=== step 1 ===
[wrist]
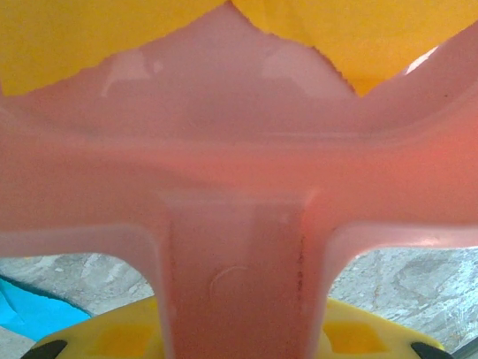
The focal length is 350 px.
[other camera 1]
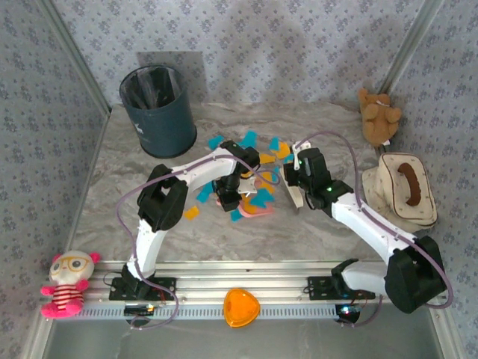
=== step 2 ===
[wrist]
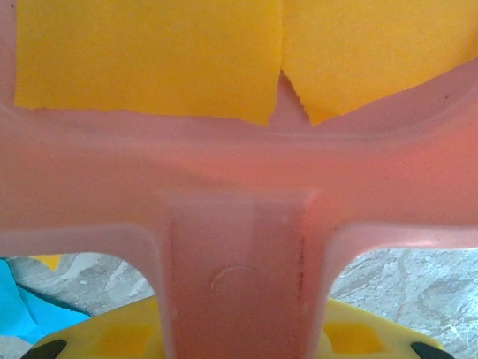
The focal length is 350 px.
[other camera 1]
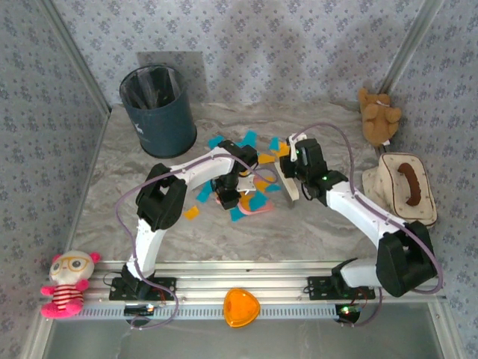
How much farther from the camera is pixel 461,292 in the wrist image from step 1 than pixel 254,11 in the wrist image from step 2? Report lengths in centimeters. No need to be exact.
10 cm
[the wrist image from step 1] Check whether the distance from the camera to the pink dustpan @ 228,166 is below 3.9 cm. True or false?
False
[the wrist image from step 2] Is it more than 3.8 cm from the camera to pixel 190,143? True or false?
True
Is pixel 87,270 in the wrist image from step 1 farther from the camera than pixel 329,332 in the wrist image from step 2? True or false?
True
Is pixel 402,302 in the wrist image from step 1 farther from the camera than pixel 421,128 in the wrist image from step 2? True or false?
True
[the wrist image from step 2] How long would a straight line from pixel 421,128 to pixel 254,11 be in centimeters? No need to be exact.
About 5 cm
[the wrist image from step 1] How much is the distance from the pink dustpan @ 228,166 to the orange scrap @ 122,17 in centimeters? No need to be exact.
About 4 cm
